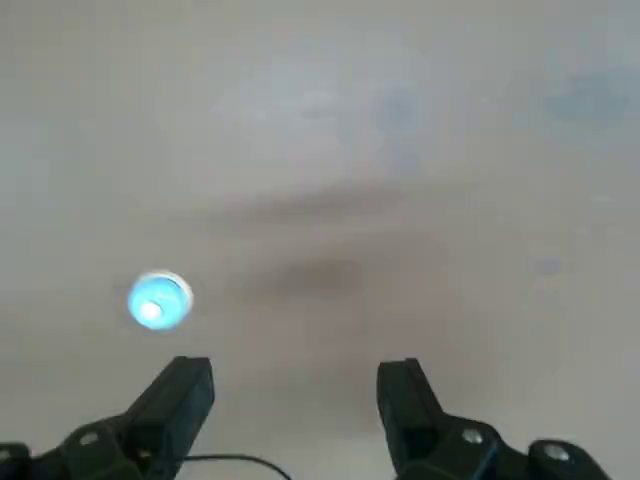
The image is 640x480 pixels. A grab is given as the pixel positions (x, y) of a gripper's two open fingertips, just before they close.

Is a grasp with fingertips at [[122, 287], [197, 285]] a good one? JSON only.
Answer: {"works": true}

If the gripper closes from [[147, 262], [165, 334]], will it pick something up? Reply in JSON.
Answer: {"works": true}

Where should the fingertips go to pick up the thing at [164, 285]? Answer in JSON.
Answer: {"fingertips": [[131, 273], [191, 321]]}

